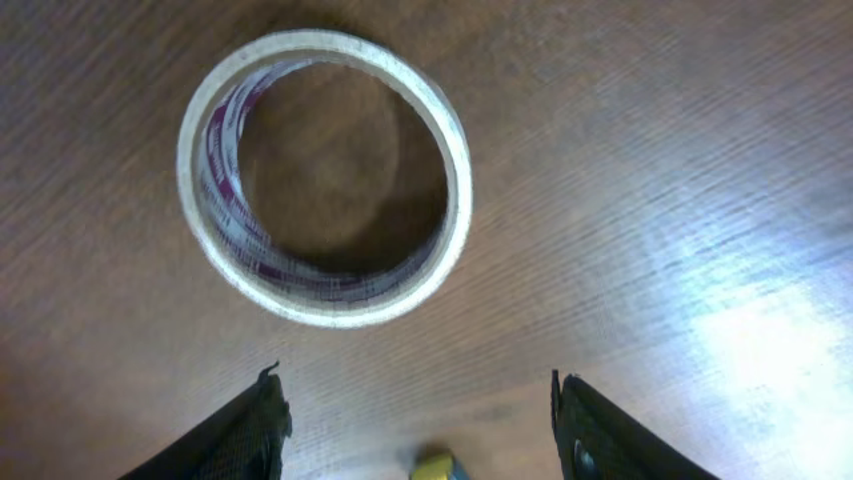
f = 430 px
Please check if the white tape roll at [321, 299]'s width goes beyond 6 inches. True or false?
false

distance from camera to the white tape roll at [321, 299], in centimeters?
~15.0 centimeters

